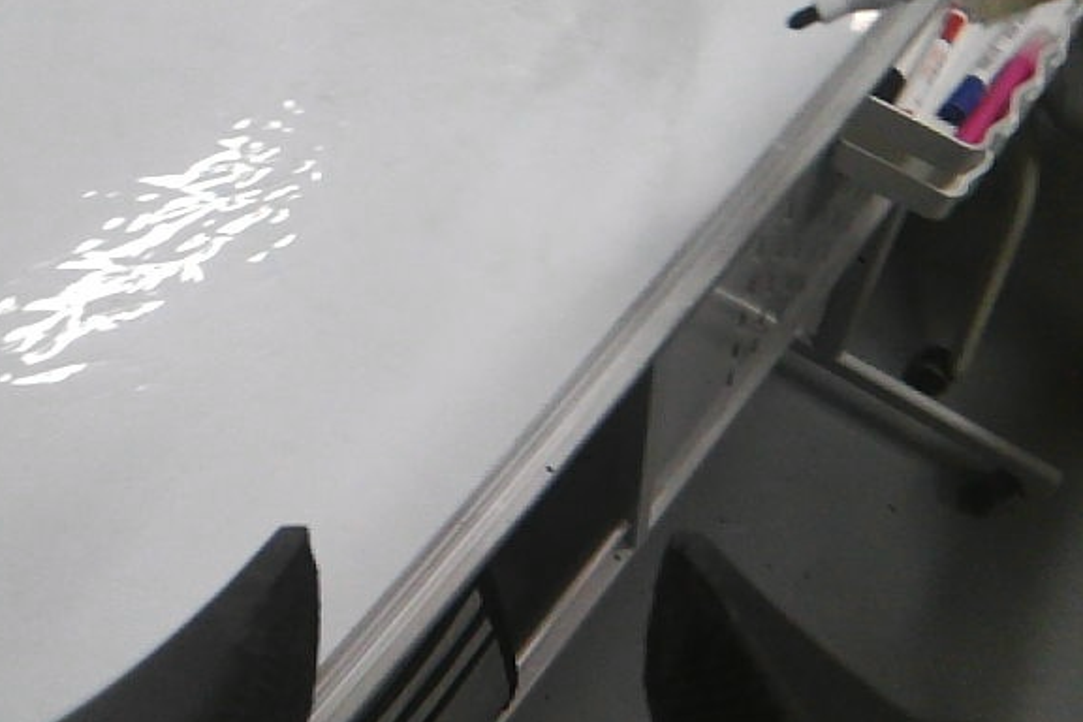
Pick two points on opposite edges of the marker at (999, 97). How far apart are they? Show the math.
Actual size ~ 7.8 cm
Opposite edges: (969, 141), (1046, 30)
Size in pixels = sqrt((1046 - 969)**2 + (141 - 30)**2) = 135 px
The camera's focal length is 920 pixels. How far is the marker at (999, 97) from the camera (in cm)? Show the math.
Distance from the camera = focal length * actual size / size in pixels = 920 * 7.8 / 135 = 53.2 cm
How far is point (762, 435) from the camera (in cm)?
121.3
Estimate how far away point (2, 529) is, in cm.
22.5
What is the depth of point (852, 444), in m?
1.197
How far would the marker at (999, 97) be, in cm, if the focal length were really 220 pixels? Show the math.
Distance from the camera = focal length * actual size / size in pixels = 220 * 7.8 / 135 = 12.7 cm
